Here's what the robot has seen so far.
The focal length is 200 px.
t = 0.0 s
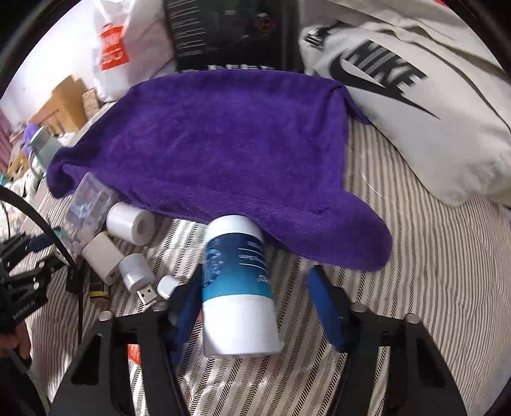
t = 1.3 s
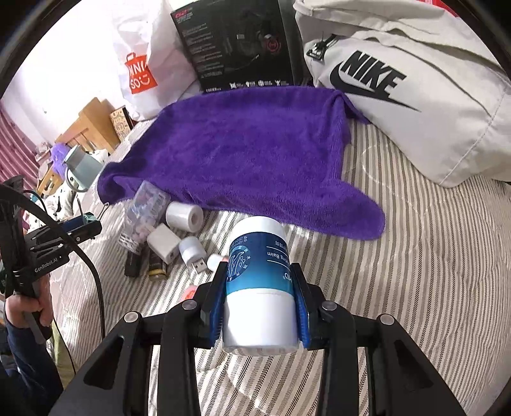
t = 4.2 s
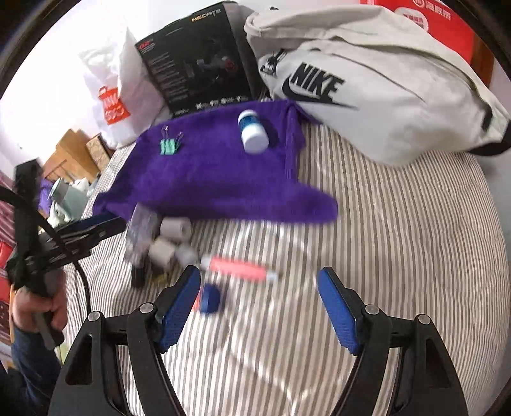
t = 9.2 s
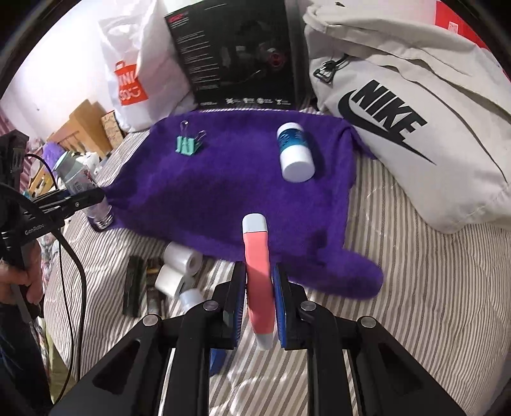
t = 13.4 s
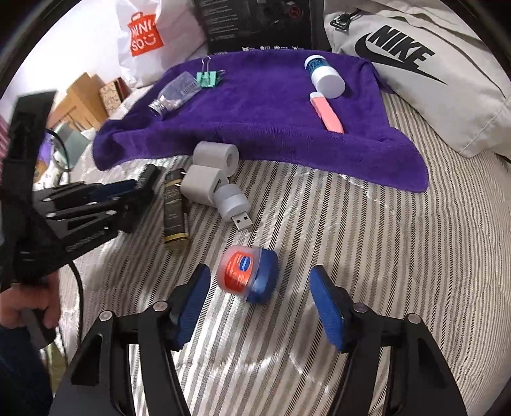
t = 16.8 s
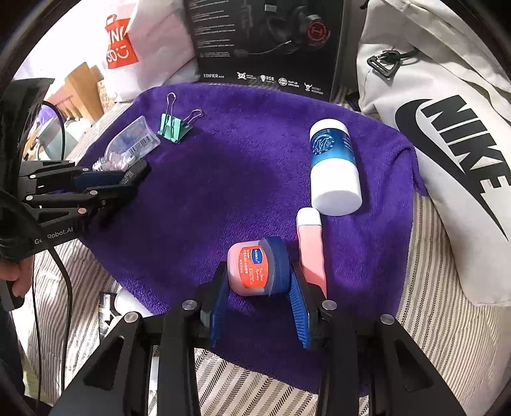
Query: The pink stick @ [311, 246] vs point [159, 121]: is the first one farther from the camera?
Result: no
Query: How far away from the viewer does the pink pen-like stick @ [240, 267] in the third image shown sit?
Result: Maybe 20.1cm.
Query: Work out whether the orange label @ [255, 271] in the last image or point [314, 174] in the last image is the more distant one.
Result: Point [314, 174] in the last image is farther.
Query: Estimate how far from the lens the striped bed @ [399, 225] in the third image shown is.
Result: 18.9cm or so.
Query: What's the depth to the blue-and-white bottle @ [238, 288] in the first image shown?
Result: Estimated at 8.2cm.
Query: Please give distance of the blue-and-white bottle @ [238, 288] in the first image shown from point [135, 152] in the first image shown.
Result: Estimated: 20.5cm.
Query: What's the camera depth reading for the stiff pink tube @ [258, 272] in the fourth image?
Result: 11.5cm, roughly.
